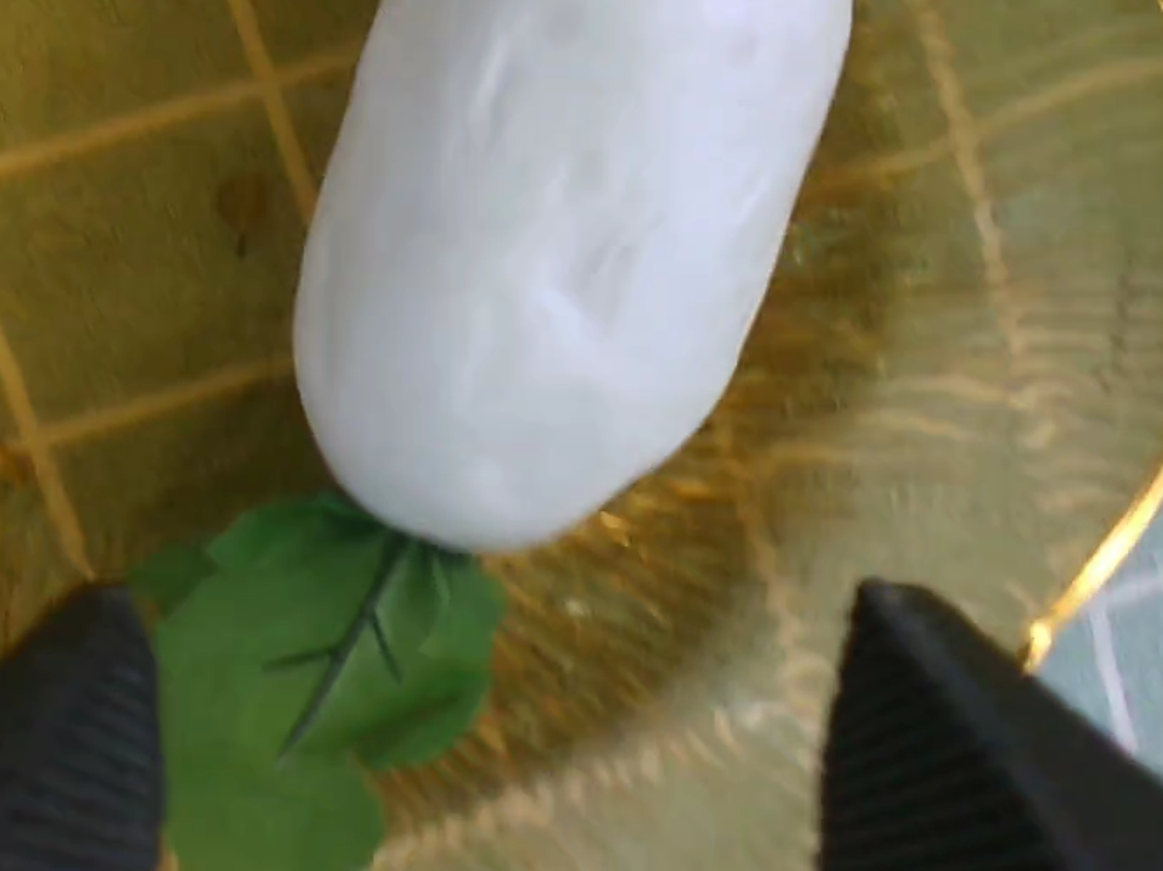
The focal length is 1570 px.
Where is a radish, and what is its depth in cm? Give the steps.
Pixel: (601, 63)
Edge pixels: (376, 18), (806, 162)
Apparent size = √((806 − 376)² + (162 − 18)²) = 453 px
True size ≈ 5.4 cm
Distance from the camera = focal length × true size ÷ apparent size = 1570 × 5.4 ÷ 453 = 18.7 cm
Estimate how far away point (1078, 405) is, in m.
0.218
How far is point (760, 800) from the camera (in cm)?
24.5
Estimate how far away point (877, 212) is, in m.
0.232
